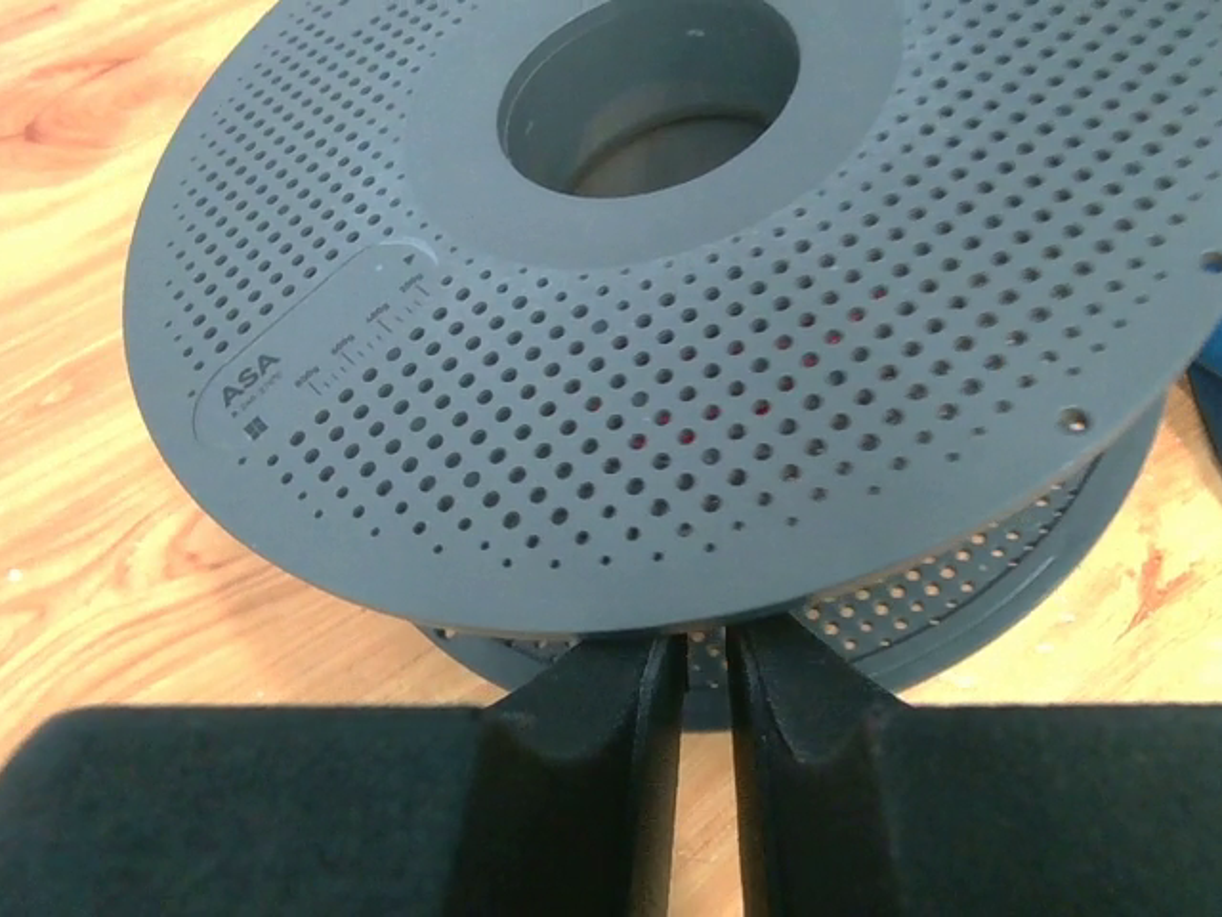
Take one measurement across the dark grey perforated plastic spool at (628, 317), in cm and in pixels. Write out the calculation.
True size: about 16.5 cm
Edges: (126, 317), (1215, 317)
Size in pixels = 1215 - 126 = 1089 px
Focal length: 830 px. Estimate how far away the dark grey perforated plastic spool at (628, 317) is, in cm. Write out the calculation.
Distance from the camera = focal length * true size / size in pixels = 830 * 16.5 / 1089 = 12.6 cm
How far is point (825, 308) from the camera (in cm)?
11.0
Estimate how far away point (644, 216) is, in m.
0.12
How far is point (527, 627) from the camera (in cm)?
10.0
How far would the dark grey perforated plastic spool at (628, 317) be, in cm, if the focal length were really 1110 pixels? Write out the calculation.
Distance from the camera = focal length * true size / size in pixels = 1110 * 16.5 / 1089 = 16.8 cm
